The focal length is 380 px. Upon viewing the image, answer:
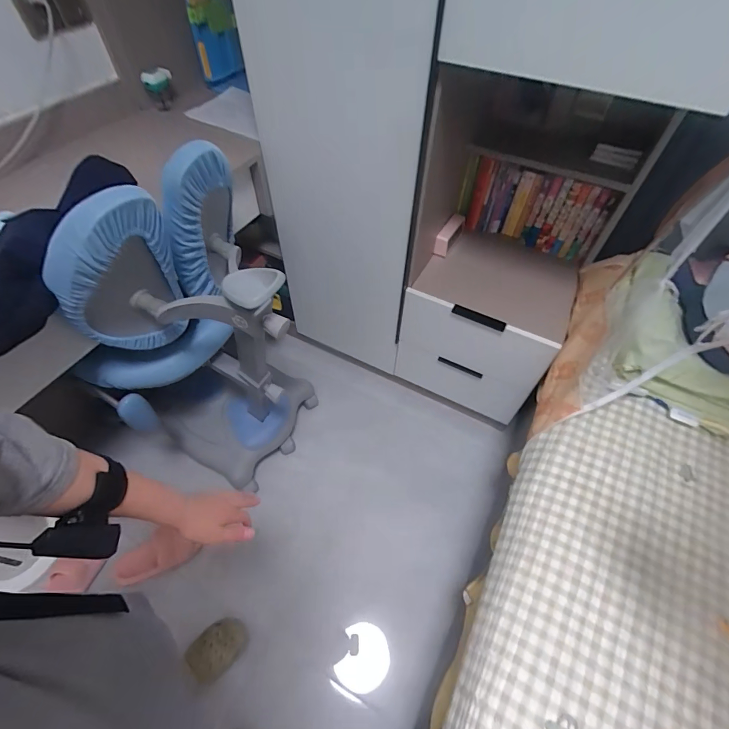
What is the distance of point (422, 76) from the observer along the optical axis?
1080mm

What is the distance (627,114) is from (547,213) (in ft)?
0.973

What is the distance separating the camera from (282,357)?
58.92 inches

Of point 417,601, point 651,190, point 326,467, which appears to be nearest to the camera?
point 651,190

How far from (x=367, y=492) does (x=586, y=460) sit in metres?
0.741

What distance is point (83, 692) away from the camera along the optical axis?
0.438 m

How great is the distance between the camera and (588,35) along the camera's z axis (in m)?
0.856

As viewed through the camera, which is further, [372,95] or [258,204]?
[372,95]

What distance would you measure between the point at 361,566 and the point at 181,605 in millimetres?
522

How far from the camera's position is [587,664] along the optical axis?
593mm

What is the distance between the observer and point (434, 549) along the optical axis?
48.78 inches

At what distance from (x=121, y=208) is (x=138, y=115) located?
24.50 inches

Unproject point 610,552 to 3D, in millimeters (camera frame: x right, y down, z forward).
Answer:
(441, 336, 683)

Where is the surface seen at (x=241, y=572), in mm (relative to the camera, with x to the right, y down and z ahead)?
(-367, 618, 1133)

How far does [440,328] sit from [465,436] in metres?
0.447

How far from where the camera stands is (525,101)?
0.900m

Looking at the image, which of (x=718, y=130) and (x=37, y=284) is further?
(x=718, y=130)

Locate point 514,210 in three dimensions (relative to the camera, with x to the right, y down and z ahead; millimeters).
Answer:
(460, -471, 1171)

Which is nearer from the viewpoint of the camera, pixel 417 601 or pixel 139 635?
pixel 139 635

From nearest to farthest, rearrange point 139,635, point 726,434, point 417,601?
point 139,635, point 726,434, point 417,601

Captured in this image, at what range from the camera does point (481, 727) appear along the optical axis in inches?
22.23

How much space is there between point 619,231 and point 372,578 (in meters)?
1.238

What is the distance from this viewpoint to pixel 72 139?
882mm
